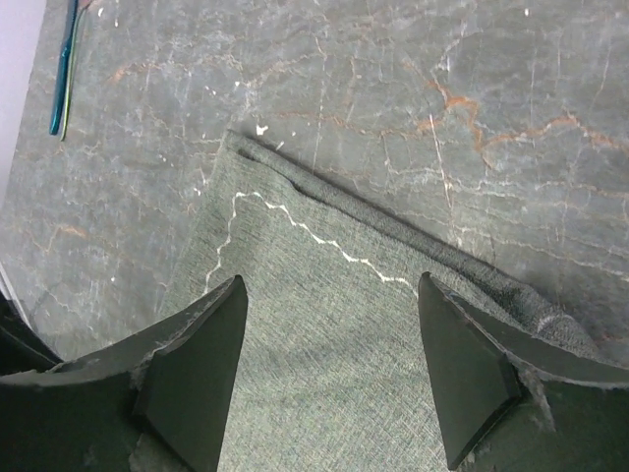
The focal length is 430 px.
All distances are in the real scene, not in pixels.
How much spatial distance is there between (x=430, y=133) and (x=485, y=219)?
0.164 ft

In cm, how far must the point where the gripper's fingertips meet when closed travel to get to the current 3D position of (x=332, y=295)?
8.7

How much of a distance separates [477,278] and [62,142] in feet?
1.675

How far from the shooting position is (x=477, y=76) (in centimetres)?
18.8

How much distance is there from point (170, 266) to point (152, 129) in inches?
4.87

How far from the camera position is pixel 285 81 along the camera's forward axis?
0.270 meters

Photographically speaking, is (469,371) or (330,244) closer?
(469,371)

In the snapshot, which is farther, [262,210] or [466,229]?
[262,210]

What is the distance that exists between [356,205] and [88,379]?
0.175 metres

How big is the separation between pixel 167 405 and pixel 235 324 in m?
0.052

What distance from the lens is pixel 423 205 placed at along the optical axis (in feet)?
0.665

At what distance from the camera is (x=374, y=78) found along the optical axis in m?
0.225

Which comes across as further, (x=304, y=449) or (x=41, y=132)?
(x=41, y=132)

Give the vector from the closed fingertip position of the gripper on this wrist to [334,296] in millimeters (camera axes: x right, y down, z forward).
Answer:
(5, 16, 85)

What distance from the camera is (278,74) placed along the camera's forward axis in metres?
0.275

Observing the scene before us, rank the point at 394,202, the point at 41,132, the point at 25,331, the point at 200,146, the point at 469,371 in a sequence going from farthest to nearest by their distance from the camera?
the point at 41,132 > the point at 200,146 > the point at 25,331 > the point at 394,202 > the point at 469,371

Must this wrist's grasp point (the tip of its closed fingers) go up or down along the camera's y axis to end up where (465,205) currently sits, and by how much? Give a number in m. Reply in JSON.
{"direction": "up", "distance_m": 0.031}

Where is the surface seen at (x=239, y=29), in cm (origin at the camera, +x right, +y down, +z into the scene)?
(-5.3, -14.7, 30.4)

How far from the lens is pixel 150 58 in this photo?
38.5cm

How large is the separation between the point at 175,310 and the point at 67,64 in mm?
371

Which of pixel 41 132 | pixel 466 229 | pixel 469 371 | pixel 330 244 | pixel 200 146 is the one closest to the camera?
pixel 469 371

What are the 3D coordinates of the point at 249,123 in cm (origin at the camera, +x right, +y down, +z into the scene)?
(-4.4, -7.6, 29.1)

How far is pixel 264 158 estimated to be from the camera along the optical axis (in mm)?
273

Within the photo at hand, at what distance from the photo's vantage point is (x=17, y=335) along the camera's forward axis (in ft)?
0.858

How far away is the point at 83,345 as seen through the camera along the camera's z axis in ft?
1.453

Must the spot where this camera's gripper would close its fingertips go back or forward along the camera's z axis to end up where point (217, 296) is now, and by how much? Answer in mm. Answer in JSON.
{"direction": "back", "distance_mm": 27}

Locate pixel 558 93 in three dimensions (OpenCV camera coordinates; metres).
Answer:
(0.099, -0.057, 0.165)
